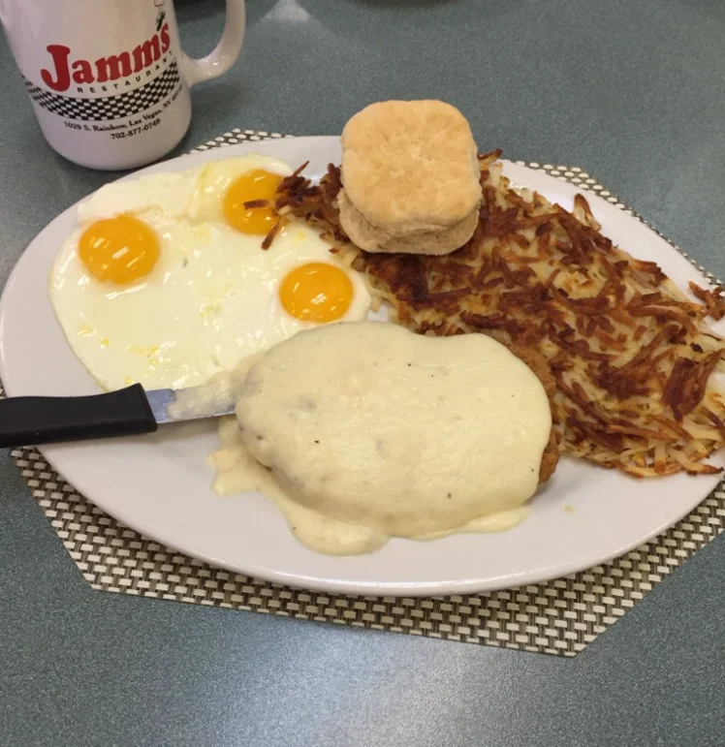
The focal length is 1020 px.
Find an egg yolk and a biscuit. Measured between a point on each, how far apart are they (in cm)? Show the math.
Egg yolk: pixel (119, 249), depth ≈ 48.5 cm
Biscuit: pixel (404, 239), depth ≈ 48.6 cm
Difference across the image ≈ 13.6 cm
Depth difference = 48.6 − 48.5 = 0.1 cm
Distance = √(difference across the image² + depth difference²) = √(13.6² + 0.1²) = 13.6 cm
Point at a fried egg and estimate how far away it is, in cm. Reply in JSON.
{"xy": [192, 277], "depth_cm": 49.4}
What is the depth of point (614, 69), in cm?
67.5
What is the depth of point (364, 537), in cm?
41.5
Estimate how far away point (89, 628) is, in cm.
42.7
